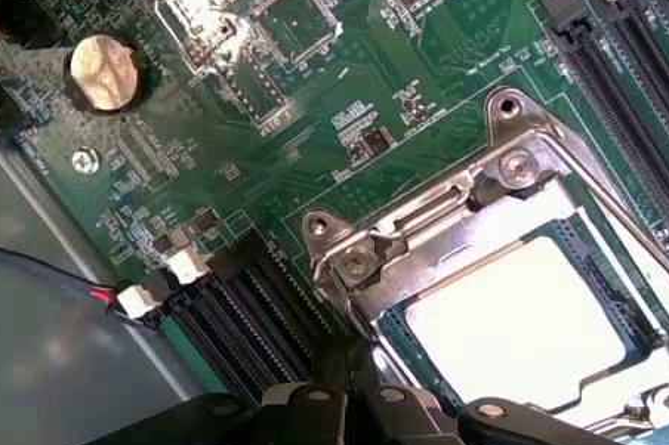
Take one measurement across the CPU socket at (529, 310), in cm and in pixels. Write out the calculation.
Physical span ≈ 6.1 cm
Opposite edges: (442, 377), (641, 227)
Span in the image = √((641 - 442)² + (377 - 227)²) = 249 px
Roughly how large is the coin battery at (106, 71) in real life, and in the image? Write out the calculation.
Physical span ≈ 2.1 cm
Opposite edges: (82, 38), (131, 103)
Span in the image = √((131 - 82)² + (103 - 38)²) = 81 px
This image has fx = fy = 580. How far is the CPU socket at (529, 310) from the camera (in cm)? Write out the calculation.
Depth = focal length · physical span / span in the image = 580 · 6.1 / 249 = 14.2 cm
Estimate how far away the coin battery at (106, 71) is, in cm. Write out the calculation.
Depth = focal length · physical span / span in the image = 580 · 2.1 / 81 = 15.0 cm
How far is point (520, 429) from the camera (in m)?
0.099
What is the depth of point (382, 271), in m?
0.149
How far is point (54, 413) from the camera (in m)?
0.140
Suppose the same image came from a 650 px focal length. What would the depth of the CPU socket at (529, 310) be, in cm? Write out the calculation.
Depth = focal length · physical span / span in the image = 650 · 6.1 / 249 = 15.9 cm
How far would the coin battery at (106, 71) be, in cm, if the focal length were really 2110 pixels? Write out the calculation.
Depth = focal length · physical span / span in the image = 2110 · 2.1 / 81 = 54.7 cm
